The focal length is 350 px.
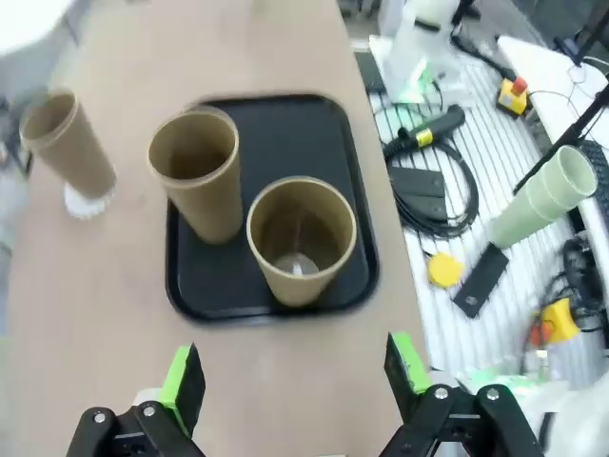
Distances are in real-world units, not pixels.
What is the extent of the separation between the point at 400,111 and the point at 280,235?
0.486m

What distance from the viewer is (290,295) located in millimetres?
331

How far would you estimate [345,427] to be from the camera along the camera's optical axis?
0.356 metres

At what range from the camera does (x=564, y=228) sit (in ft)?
2.049

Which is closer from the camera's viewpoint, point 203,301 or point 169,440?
point 169,440

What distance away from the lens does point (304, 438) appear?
13.71 inches

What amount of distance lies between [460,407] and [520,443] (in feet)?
0.084

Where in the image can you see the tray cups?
(198, 181)

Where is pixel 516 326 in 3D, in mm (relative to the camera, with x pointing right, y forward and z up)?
(427, 566, -177)

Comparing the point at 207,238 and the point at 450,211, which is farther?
the point at 450,211

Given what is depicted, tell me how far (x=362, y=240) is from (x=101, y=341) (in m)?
0.358

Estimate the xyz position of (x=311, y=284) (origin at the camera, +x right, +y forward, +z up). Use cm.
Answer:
(1.1, 27.6, -3.9)

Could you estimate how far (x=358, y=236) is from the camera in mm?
444

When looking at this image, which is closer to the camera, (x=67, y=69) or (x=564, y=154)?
(x=564, y=154)

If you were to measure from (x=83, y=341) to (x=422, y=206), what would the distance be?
1.953ft

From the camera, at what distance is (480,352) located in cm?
54.6

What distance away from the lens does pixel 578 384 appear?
52.0cm

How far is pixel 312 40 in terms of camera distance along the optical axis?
592 mm
